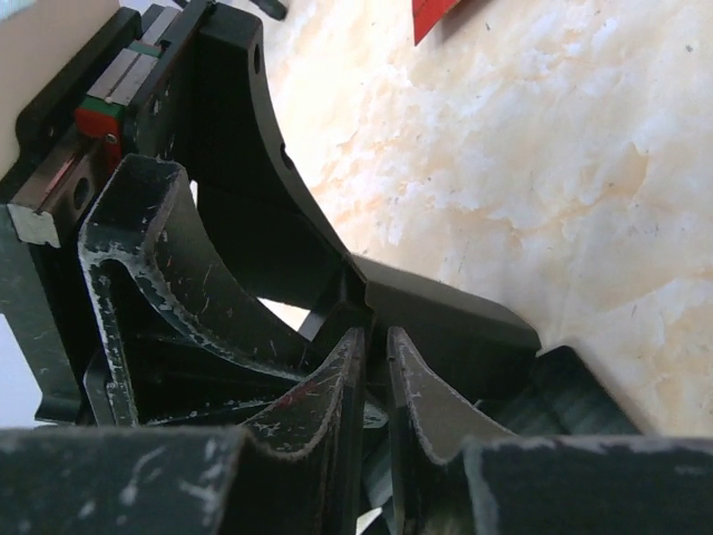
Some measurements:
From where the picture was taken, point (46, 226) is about 0.086 m away.
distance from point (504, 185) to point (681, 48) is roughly 0.084 m
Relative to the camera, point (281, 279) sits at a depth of 0.173 m.
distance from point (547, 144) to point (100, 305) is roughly 0.182 m
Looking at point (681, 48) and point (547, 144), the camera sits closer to point (681, 48).
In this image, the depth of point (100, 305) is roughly 0.090 m.
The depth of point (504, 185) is 0.220 m.
